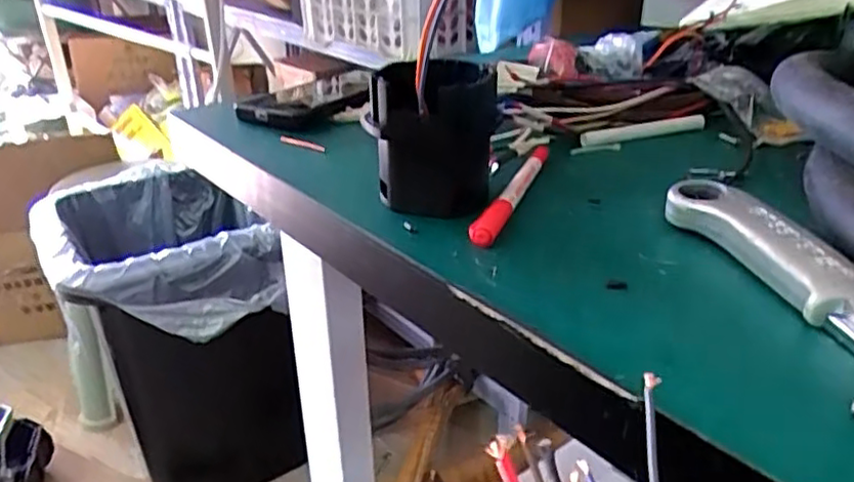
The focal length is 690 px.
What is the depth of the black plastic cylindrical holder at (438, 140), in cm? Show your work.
Opposite edges: (435, 59), (435, 218)
Actual span parallel to the image plane ≈ 8.9 cm
Apparent span = 218 - 59 = 159 px
Distance = focal length × actual span / apparent span = 690 × 8.9 / 159 = 38.6 cm
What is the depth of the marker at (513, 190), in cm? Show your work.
Opposite edges: (539, 145), (474, 245)
Actual span parallel to the image plane ≈ 7.0 cm
Apparent span = √((539 - 474)² + (245 - 145)²) = 119 px
Distance = focal length × actual span / apparent span = 690 × 7.0 / 119 = 40.6 cm
